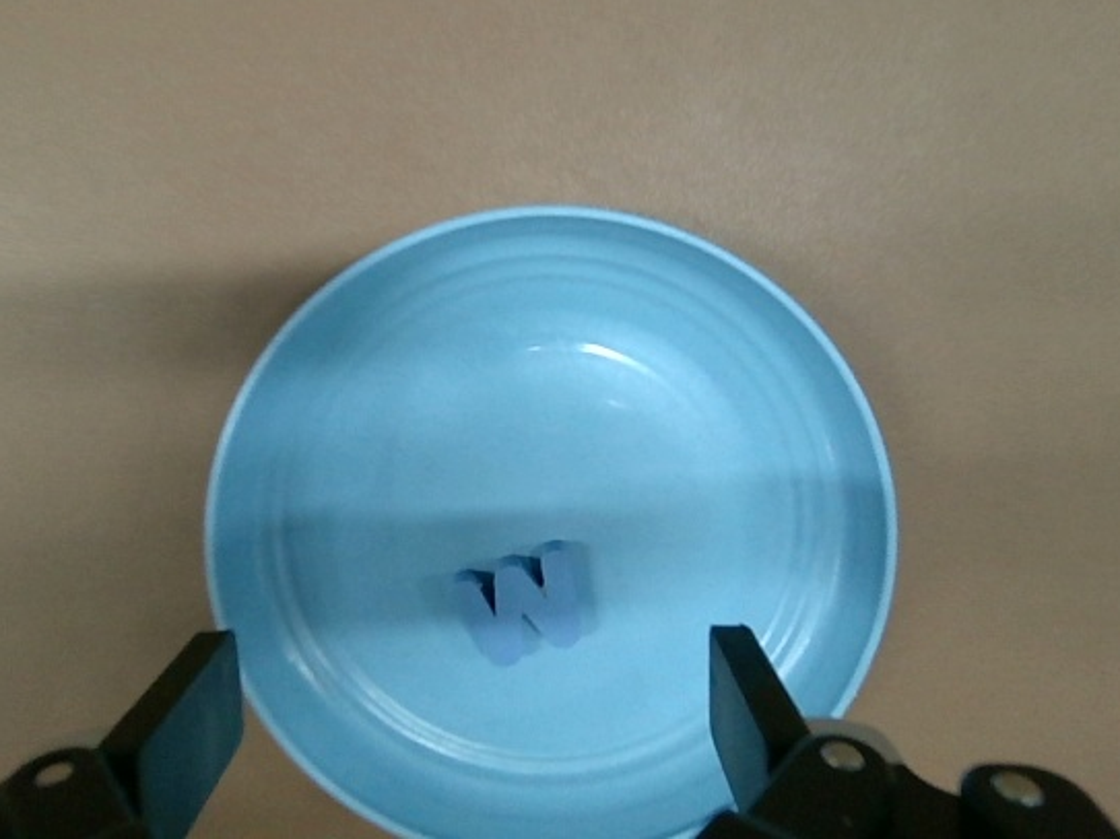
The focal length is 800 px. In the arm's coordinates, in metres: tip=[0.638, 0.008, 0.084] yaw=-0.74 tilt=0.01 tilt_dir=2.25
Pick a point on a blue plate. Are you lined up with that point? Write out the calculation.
Blue plate: at (553, 442)
Spot straight below the gripper: (494, 511)
Offset right in the picture ~ 0.019 m
Offset up in the picture ~ 0.021 m
Picture right, in the arm's axes = (cos(yaw), sin(yaw)) = (cos(-0.74), sin(-0.74)) = (0.738, -0.674)
Picture up, in the arm's axes = (-sin(yaw), cos(yaw)) = (0.674, 0.738)
Move = offset right * picture right + offset up * picture up = 0.019 * (0.738, -0.674) + 0.021 * (0.674, 0.738) = (0.028, 0.003) m
New position = tip + move = (0.638, 0.008) + (0.028, 0.003) = (0.666, 0.011) m
Length of the move = sqrt(0.028**2 + 0.003**2) = 0.028 m
Lined up (within 0.02 m)? 0.028 >= 0.02, so no
